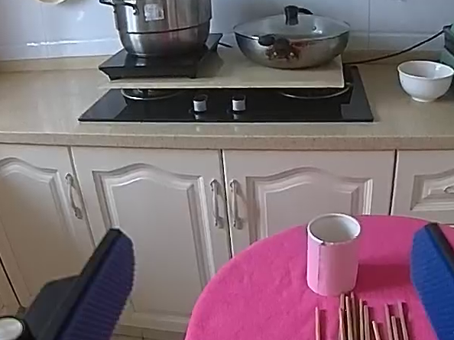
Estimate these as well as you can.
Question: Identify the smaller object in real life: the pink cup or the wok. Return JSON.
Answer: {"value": "pink cup"}

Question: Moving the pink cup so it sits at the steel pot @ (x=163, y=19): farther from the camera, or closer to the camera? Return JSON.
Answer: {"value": "farther"}

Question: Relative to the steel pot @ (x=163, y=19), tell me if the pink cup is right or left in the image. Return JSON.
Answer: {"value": "right"}

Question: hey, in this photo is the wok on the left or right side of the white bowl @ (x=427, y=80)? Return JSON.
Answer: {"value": "left"}

